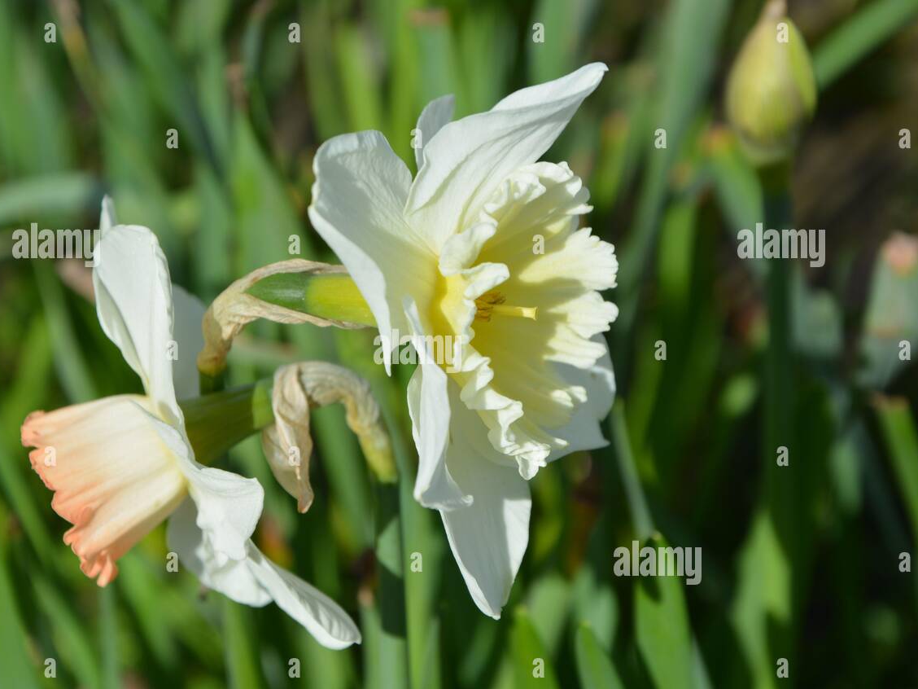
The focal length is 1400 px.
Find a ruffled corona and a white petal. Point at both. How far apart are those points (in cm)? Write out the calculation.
Ruffled corona: pixel (106, 476), depth: about 24.7 cm
White petal: pixel (371, 225), depth: about 22.7 cm
Difference in the image plane: about 6.3 cm
Depth difference = 24.7 - 22.7 = 2.0 cm
Total distance = sqrt(difference in the image plane^2 + depth difference^2) = sqrt(6.3^2 + 2.0^2) = 6.6 cm
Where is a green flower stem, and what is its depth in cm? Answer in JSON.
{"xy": [780, 384], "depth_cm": 30.9}
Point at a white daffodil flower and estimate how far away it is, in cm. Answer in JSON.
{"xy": [482, 305], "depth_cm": 24.5}
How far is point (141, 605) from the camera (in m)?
0.35
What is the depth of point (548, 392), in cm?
24.9
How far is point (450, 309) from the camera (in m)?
0.24
